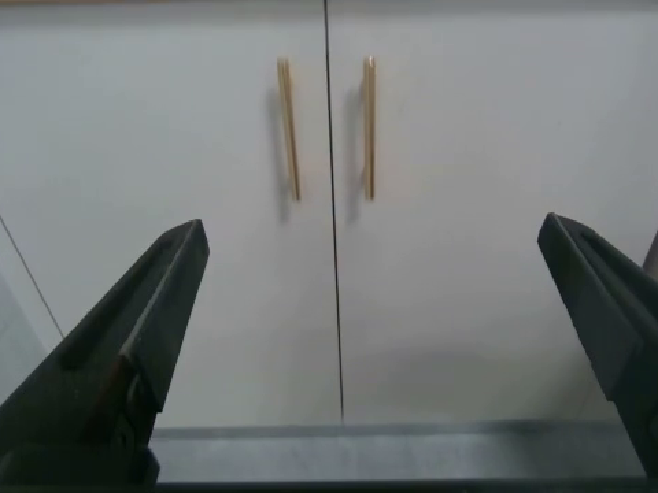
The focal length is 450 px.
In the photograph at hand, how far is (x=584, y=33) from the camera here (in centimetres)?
38.6

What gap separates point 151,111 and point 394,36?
23.8 cm

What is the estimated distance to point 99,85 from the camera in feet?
1.369

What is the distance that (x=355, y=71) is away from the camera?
0.409 meters

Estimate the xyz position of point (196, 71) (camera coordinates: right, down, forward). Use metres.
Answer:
(-0.120, -0.160, 0.410)

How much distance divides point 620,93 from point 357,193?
275mm

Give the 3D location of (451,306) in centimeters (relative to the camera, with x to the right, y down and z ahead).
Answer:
(16.2, 7.8, 58.0)

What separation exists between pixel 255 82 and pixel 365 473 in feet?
2.229

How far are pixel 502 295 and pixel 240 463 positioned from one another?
1.846 feet

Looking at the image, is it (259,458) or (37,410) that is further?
(259,458)

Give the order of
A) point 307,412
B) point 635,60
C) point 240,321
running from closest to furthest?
point 635,60 → point 240,321 → point 307,412

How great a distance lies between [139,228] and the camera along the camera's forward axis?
0.509 m

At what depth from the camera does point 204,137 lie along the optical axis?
0.447 m

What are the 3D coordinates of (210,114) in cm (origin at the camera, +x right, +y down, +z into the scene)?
(-11.4, -12.8, 43.3)

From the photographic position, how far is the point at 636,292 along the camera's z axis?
90 millimetres

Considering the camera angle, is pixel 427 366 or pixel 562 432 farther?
pixel 562 432

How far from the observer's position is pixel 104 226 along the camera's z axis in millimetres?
507

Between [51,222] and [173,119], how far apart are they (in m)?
0.200

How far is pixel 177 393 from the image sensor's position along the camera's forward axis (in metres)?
0.689

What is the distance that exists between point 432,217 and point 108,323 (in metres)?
0.445

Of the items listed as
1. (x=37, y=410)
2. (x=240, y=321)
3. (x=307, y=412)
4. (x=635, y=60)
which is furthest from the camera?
(x=307, y=412)

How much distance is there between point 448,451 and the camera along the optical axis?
0.803m

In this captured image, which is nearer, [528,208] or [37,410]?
[37,410]
